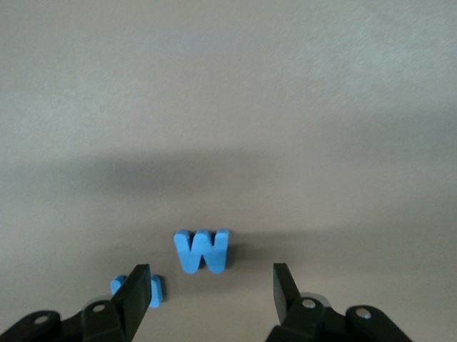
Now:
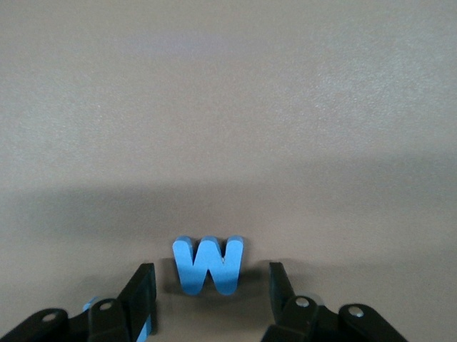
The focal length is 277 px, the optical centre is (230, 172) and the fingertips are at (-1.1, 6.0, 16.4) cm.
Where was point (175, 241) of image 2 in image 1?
[175, 234]
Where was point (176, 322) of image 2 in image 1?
[181, 292]
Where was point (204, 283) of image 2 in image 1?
[199, 267]
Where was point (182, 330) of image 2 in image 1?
[186, 297]
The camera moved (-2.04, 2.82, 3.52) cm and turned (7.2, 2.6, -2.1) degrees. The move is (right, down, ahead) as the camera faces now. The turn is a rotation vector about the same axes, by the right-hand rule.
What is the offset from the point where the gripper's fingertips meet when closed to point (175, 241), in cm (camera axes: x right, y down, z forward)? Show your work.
Match in image 1: (175, 234)
Lens distortion: small
Without the rotation = (175, 234) rotated by (-7.2, -2.6, 2.1) degrees = (156, 270)
Shift in y = 270 - 241 = 29 px
Pixels from centre = 270 - 172 = 98 px
Depth = (focal length × move down - pixels from centre × move ahead) / shift = (277 × 2.82 - 98 × 3.52) / 29 = (781.14 - 344.96) / 29 = 436.18 / 29 = 15.0 cm
Right of the camera = (x - centre x) × depth / focal length = (175 - 230) × 15.0 / 277 = -3.0 cm
Down from the camera = (y - centre y) × depth / focal length = (241 - 172) × 15.0 / 277 = 3.7 cm
From the fingertips = (right, down, depth) - fingertips = (-3.0, 3.7, 15.0) - (-1.1, 6.0, 16.4) = (-1.9, -2.3, -1.4) cm
Between the fingers? no
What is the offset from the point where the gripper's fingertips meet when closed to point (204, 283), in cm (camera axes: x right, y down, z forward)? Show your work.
Match in image 1: (199, 267)
Lens distortion: small
Without the rotation = (199, 267) rotated by (-7.2, -2.6, 2.1) degrees = (180, 307)
Shift in x = 180 - 204 = -24 px
Pixels from centre = 180 - 230 = -50 px
Depth = (focal length × move right - pixels from centre × move ahead) / shift = (277 × (-2.04) - (-50) × 3.52) / (-24) = (-565.08 - (-176)) / (-24) = -389.08 / (-24) = 16.2 cm
Right of the camera = (x - centre x) × depth / focal length = (204 - 230) × 16.2 / 277 = -1.5 cm
Down from the camera = (y - centre y) × depth / focal length = (283 - 172) × 16.2 / 277 = 6.5 cm
From the fingertips = (right, down, depth) - fingertips = (-1.5, 6.5, 16.2) - (-1.1, 6.0, 16.4) = (-0.4, 0.5, -0.2) cm
Between the fingers? yes
